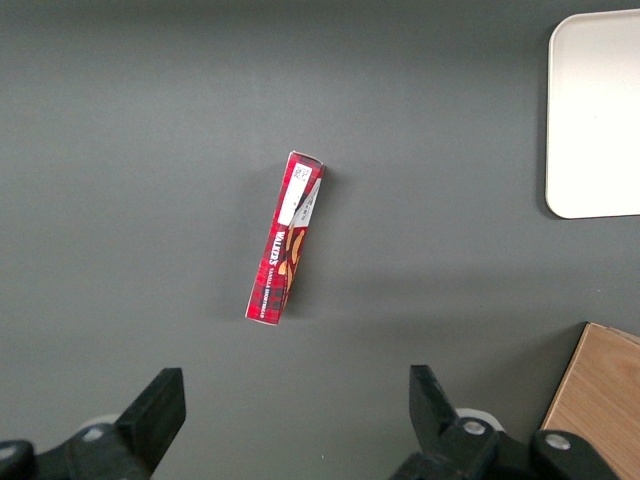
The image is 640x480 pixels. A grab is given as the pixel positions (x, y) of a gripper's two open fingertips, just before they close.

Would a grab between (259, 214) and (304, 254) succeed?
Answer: Yes

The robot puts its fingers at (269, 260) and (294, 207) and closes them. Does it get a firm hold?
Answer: No

